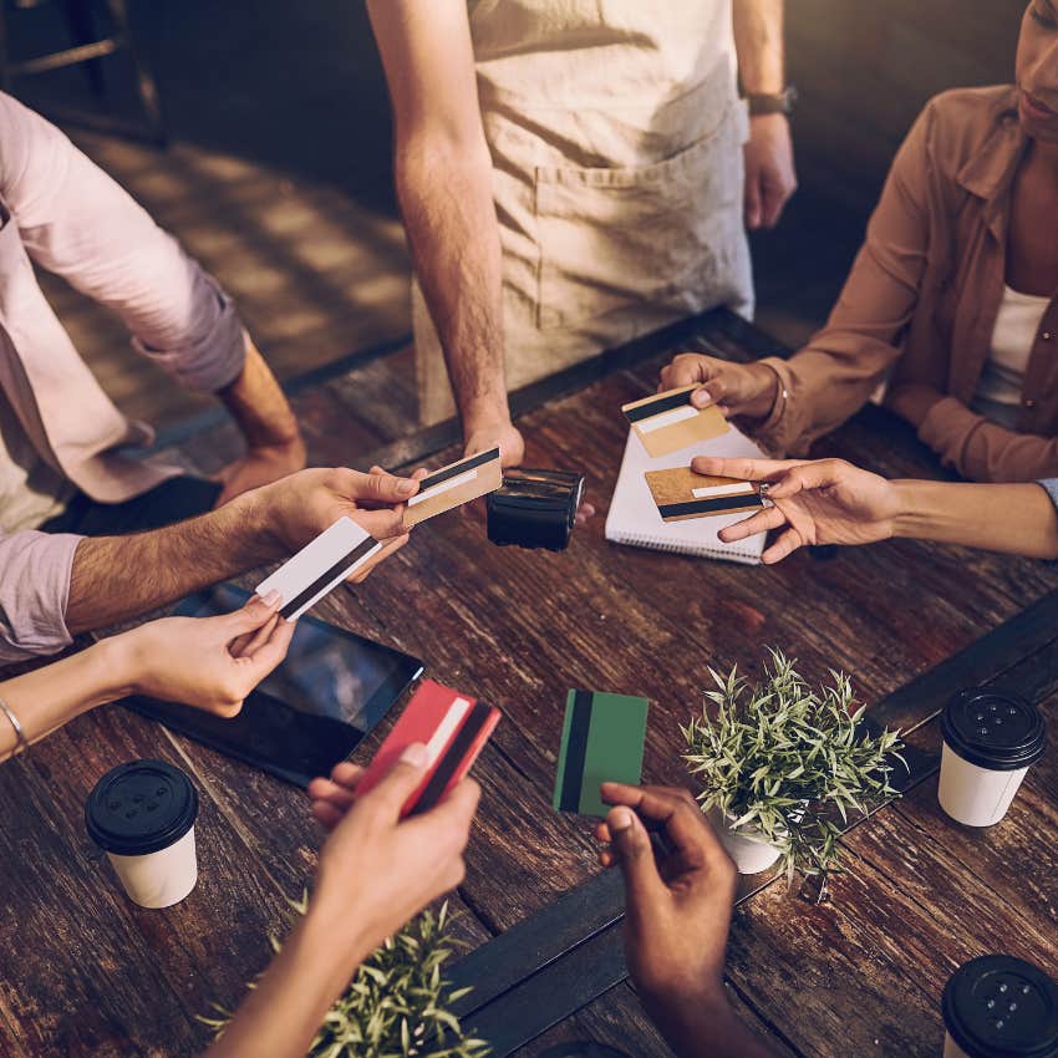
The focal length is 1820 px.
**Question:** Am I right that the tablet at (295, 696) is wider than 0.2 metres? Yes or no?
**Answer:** no

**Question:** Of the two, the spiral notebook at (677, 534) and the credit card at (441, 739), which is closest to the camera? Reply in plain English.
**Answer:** Between the spiral notebook at (677, 534) and the credit card at (441, 739), the one that comes first in depth is the credit card.

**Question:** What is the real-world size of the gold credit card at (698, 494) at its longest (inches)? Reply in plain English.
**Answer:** The real-world length of the gold credit card at (698, 494) comes to approximately 3.5 inches.

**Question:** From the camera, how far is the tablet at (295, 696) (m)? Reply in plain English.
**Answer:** The tablet at (295, 696) lies at roughly 1.350 metres from the camera.

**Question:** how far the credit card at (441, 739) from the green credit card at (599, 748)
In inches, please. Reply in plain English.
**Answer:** distance from the credit card at (441, 739) to the green credit card at (599, 748) is roughly 4.6 inches

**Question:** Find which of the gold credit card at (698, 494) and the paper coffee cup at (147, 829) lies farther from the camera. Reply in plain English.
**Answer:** Between the gold credit card at (698, 494) and the paper coffee cup at (147, 829), the greater distance from the camera belongs to the gold credit card.

